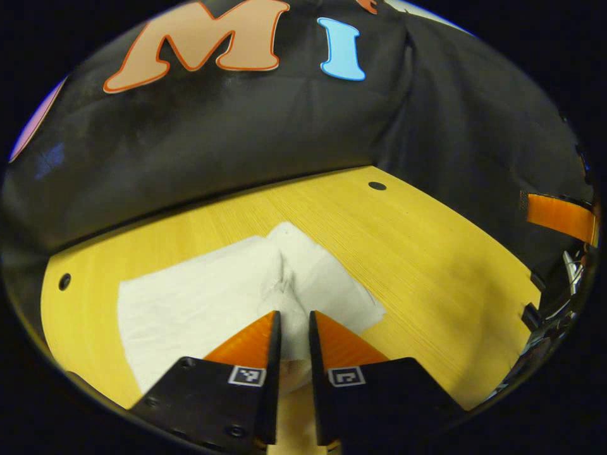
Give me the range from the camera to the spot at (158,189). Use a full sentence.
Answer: The camera is separated from the spot at (158,189) by 0.305m.
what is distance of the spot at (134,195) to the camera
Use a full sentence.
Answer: Judging by eye, the spot at (134,195) is 0.278m from the camera.
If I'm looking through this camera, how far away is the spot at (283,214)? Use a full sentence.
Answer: The estimated depth of the spot at (283,214) from the camera is 0.387m.
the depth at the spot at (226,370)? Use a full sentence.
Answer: The camera's distance to the spot at (226,370) comes out to 0.060m.
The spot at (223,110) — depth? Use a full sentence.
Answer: The photo places the spot at (223,110) at a depth of 0.277m.
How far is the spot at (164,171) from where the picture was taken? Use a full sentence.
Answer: The spot at (164,171) sits 0.290m from the camera.
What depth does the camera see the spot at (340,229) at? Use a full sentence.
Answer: Looking through the camera, the spot at (340,229) is about 0.364m away.
